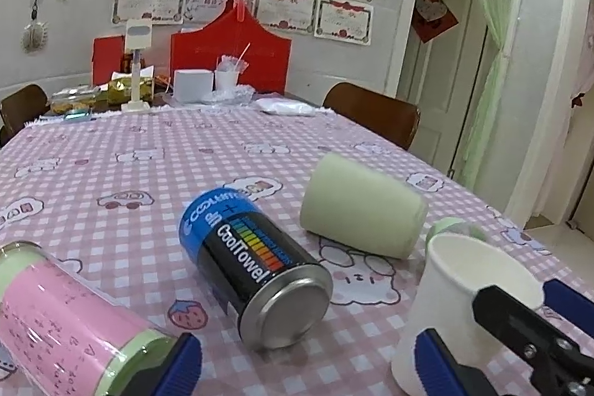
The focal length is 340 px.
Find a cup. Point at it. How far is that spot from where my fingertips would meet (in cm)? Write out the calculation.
Where the fingertips would meet: at (305, 335), depth: about 13.1 cm
Cup: at (354, 204), depth: about 28.8 cm
Ahead = object depth - fingertip depth = 28.8 - 13.1 = 15.7 cm
Right of the fingertips: about 4.1 cm
Down from the fingertips: about -7.0 cm
Total distance = sqrt(ahead^2 + right^2 + down^2) = sqrt(15.7^2 + 4.1^2 + (-7.0)^2) = 17.7 cm
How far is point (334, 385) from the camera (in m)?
0.195
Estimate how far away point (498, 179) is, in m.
2.029
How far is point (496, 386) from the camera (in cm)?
20.3
